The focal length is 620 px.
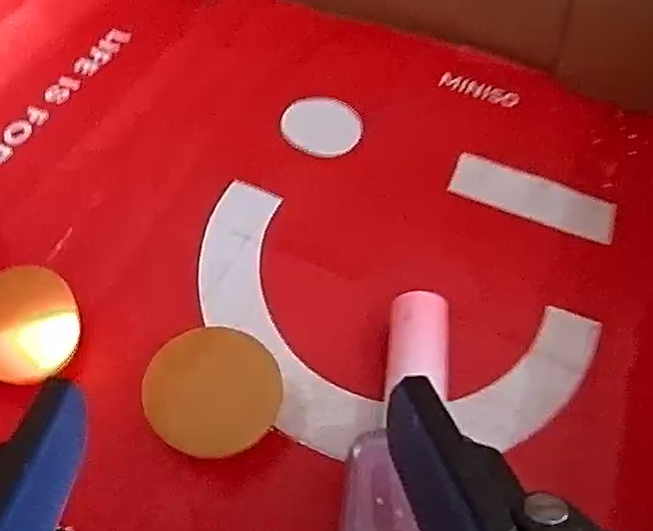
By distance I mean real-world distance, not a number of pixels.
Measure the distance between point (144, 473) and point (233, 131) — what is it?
0.447ft

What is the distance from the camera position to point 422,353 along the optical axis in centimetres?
16.6

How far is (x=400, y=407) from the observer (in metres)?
0.115

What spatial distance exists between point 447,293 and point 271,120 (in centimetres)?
10.0

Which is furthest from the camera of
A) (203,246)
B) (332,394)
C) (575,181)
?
(575,181)

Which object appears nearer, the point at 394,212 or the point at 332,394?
the point at 332,394

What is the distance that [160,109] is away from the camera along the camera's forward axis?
243 millimetres

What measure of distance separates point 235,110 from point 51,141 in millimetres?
78

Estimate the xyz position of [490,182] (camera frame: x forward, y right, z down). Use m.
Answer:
(0.228, 0.063, -0.031)

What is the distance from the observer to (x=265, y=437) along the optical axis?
0.168m

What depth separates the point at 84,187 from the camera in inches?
8.56

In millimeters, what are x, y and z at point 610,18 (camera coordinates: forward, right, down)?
(223, 122, -99)

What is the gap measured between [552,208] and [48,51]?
24.1 cm

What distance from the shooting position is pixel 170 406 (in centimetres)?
15.5

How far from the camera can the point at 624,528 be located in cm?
14.4

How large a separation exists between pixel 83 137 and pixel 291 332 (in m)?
0.124

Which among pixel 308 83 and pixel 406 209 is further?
pixel 308 83

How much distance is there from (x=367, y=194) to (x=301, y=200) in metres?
0.024

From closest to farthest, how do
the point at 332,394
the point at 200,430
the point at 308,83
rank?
the point at 200,430 → the point at 332,394 → the point at 308,83

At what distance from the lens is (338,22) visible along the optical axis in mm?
282

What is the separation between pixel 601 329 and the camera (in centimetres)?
19.1

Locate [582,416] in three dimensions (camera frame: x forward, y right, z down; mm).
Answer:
(173, 79, 46)
